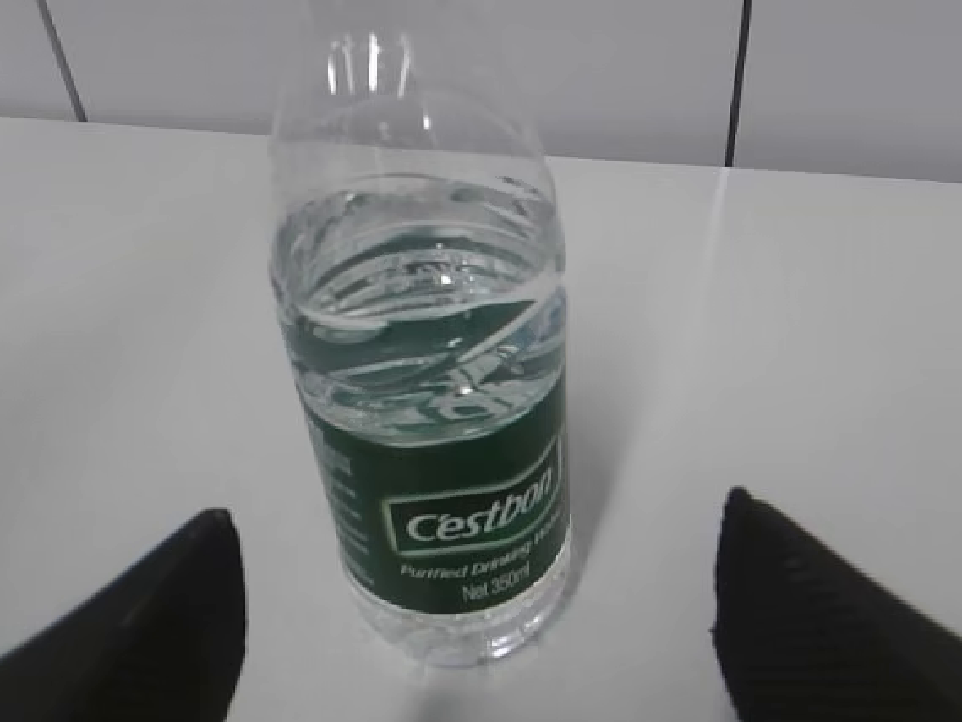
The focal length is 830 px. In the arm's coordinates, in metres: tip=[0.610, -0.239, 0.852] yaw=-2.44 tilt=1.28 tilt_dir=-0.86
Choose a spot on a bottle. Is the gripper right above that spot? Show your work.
Bottle: at (435, 423)
Where the gripper would land: below the image
Offset right in the image ≈ -0.009 m
Offset up in the image ≈ 0.043 m
Image right, in the arm's axes = (cos(yaw), sin(yaw)) = (cos(-2.44), sin(-2.44)) = (-0.764, -0.645)
Image up, in the arm's axes = (-sin(yaw), cos(yaw)) = (0.645, -0.764)
Move = offset right × image right + offset up × image up = -0.009 × (-0.764, -0.645) + 0.043 × (0.645, -0.764) = (0.035, -0.027) m
Goal = tip + move = (0.610, -0.239) + (0.035, -0.027) = (0.645, -0.266) m
Length of the move = √(0.035² + (-0.027)²) = 0.044 m
Lined up (within 0.02 m)? 0.044 ≥ 0.02, so no
